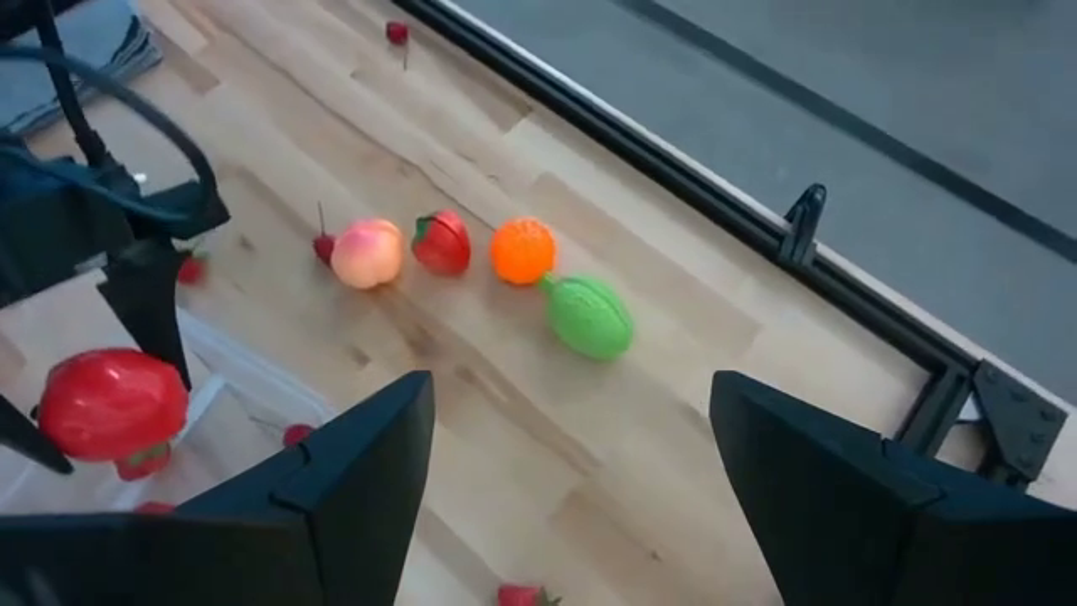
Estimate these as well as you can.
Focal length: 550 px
> Compared with the green fruit near (589, 312), which side edge of the frame is the peach closer to, right or left?
Left.
> If the green fruit near (589, 312) tows the peach behind it, which way is the pair heading in the image, left or right?
Right.
